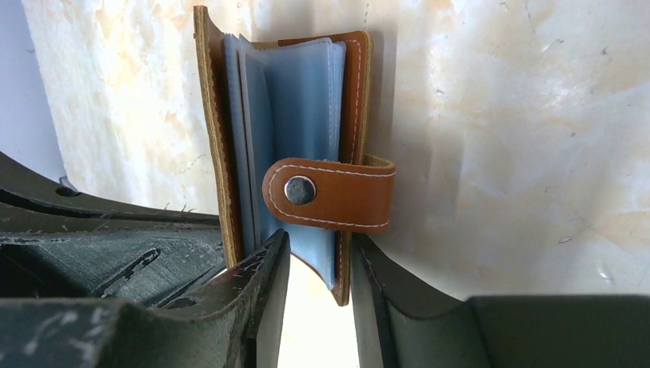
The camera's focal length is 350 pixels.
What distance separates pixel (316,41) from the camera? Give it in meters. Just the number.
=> 0.127
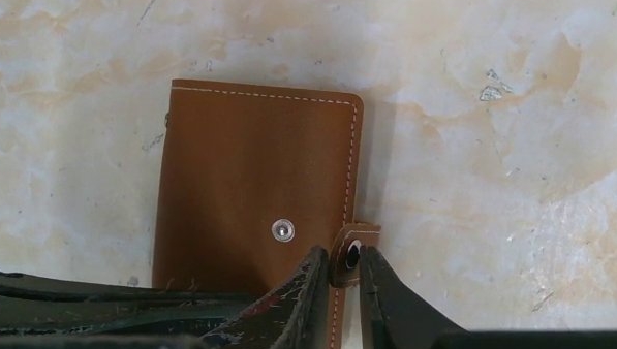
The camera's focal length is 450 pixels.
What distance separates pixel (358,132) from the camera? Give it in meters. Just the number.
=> 0.161
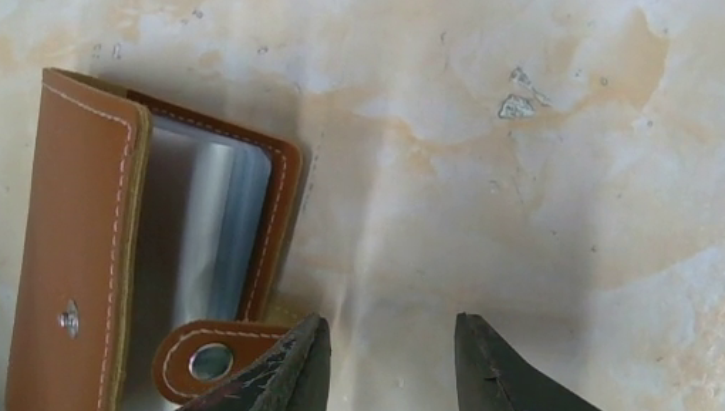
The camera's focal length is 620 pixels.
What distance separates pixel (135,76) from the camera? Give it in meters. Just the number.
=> 0.180
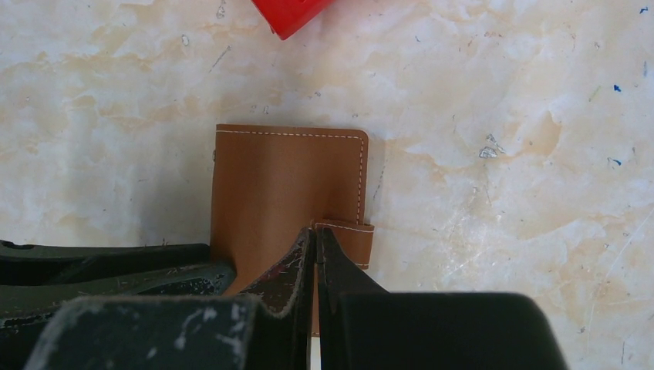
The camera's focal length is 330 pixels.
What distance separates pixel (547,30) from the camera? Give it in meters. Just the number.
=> 0.155
